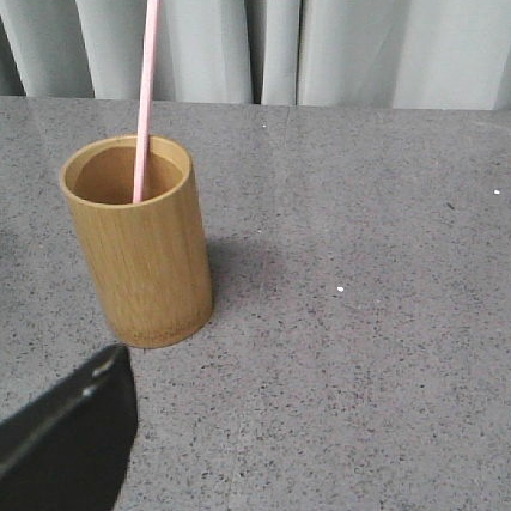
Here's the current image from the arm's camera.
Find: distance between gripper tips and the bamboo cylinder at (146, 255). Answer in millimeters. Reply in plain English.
Distance from the claw tips to the bamboo cylinder at (146, 255) is estimated at 267 millimetres.

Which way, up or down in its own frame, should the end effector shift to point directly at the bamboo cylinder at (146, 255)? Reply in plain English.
In the end effector's frame, pointing straight at the bamboo cylinder at (146, 255) requires the gripper to move down.

